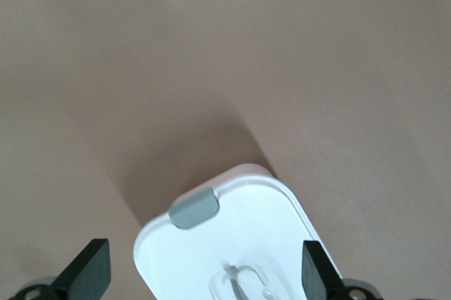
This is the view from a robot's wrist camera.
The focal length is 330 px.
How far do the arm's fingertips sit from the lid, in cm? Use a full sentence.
Measured from the fingertips, the lid is 28.8 cm away.
